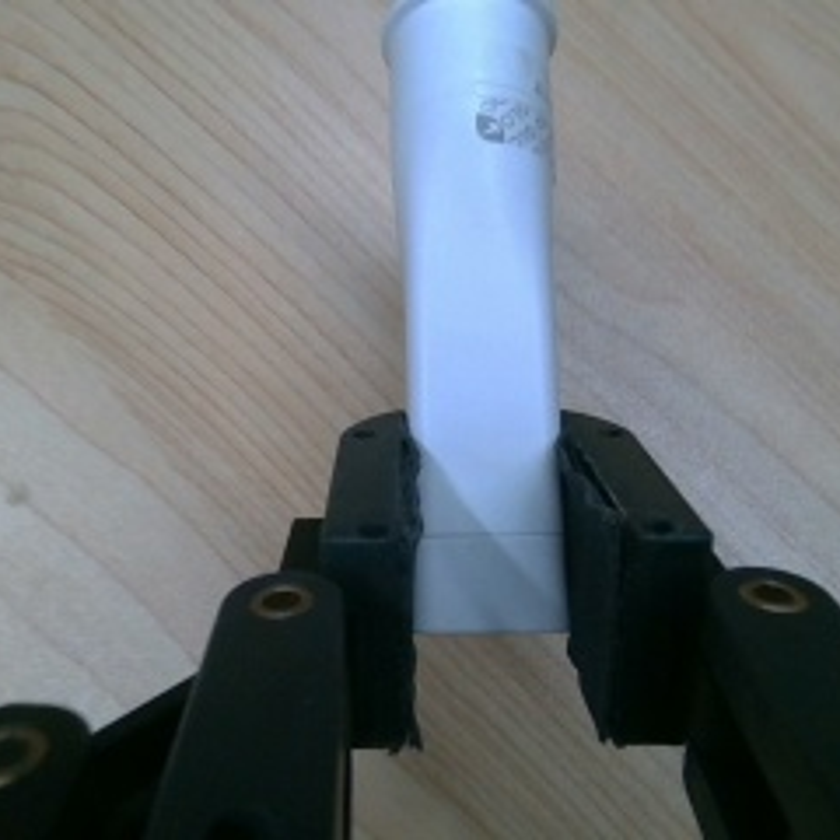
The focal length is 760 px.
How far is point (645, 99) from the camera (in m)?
0.164
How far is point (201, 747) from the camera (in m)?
0.054
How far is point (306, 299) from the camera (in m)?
0.151
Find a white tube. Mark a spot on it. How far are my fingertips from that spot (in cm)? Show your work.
Where the fingertips would meet: pixel (475, 464), depth ≈ 11.2 cm
White tube: pixel (470, 47), depth ≈ 10.2 cm
Forward = object depth - fingertip depth = 10.2 - 11.2 = -1.0 cm
Right of the fingertips ≈ -0.1 cm
Down from the fingertips ≈ -5.7 cm
Straight-line distance = √(forward² + right² + down²) = √((-1.0)² + (-0.1)² + (-5.7)²) = 5.8 cm
